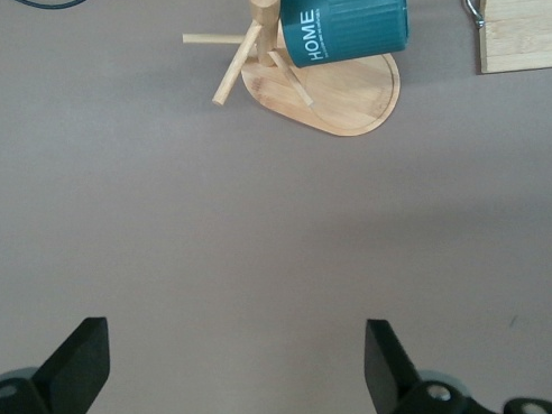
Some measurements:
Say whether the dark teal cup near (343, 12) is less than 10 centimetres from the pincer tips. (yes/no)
No
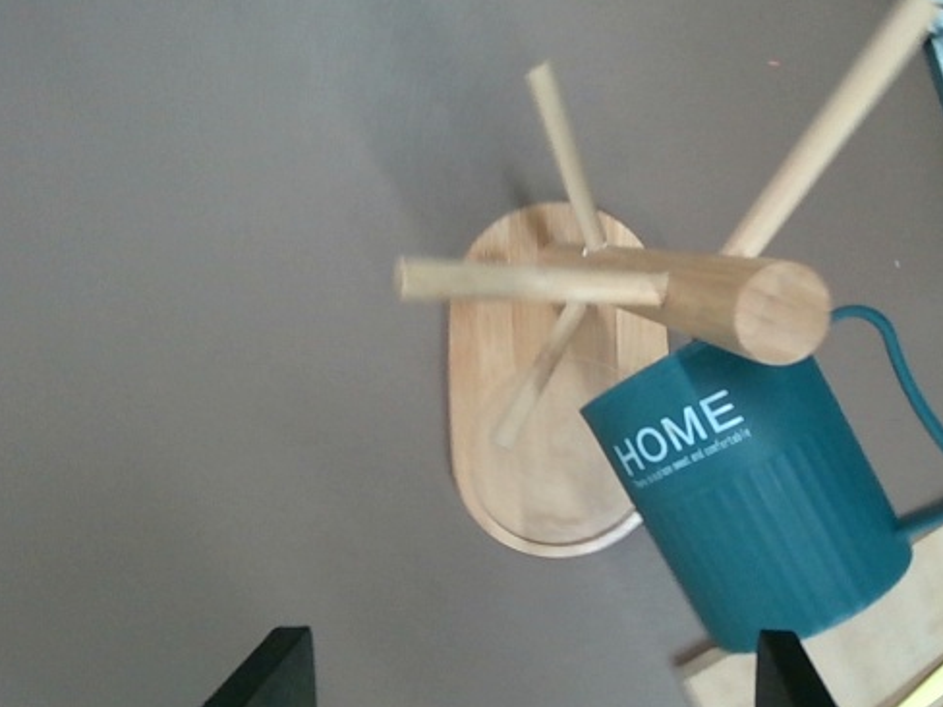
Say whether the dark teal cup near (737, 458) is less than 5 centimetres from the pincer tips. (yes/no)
No
